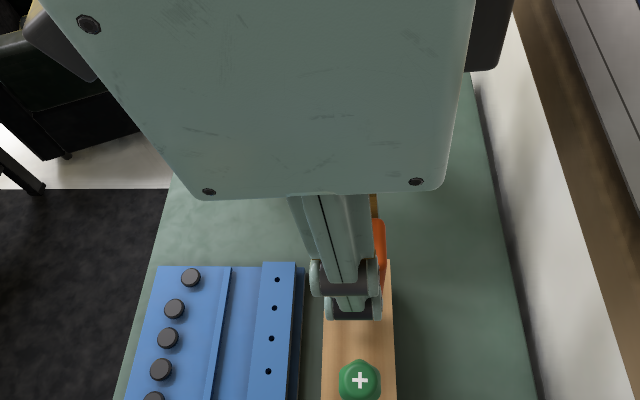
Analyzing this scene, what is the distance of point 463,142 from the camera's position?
61.3 centimetres

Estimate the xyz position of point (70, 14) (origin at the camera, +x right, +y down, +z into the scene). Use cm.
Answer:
(-4.6, -3.4, 7.6)

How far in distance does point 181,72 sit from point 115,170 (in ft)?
4.921

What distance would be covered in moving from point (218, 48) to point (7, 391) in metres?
1.372

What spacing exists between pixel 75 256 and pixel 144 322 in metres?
0.935

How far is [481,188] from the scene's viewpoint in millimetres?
571

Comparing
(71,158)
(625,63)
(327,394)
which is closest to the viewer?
(625,63)

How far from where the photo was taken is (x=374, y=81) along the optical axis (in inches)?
3.41

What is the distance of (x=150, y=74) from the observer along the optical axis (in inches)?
3.45

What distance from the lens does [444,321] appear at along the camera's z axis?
1.584 ft

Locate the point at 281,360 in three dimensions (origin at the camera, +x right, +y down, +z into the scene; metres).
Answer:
(-0.041, 0.173, 0.447)

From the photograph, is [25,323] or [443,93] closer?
[443,93]

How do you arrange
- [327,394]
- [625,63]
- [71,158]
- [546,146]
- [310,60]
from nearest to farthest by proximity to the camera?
[310,60]
[625,63]
[327,394]
[546,146]
[71,158]

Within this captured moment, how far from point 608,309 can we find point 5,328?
4.792 ft

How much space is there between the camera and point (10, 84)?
114.3 centimetres

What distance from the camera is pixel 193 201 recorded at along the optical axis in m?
0.594

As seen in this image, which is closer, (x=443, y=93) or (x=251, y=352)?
(x=443, y=93)

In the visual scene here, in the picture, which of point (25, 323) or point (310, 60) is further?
point (25, 323)

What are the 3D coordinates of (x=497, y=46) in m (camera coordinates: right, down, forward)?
(0.055, -0.048, 0.129)

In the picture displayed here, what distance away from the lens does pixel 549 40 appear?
0.138 metres

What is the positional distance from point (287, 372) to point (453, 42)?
427 mm

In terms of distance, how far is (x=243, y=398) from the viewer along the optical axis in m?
0.445

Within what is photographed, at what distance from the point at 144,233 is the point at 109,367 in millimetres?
390
